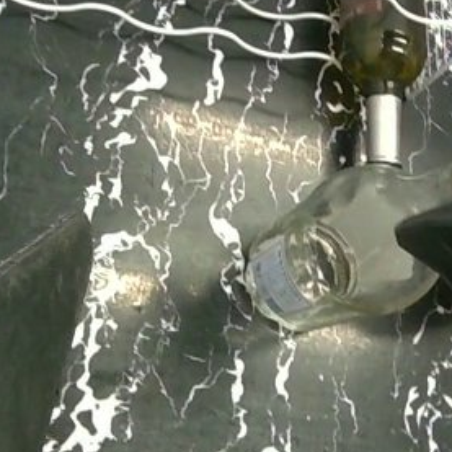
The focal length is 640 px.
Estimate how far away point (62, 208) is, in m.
0.45
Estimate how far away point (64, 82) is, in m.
0.48
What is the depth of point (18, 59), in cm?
47.5
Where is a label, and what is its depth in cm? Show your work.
Pixel: (276, 291)
Opposite edges: (261, 248), (289, 314)
Size in pixels = sqrt((289 - 261)**2 + (314 - 248)**2) = 72 px
True size ~ 4.8 cm
Distance = focal length * true size / size in pixels = 640 * 4.8 / 72 = 42.7 cm
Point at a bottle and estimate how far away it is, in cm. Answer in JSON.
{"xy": [317, 274], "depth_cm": 40.7}
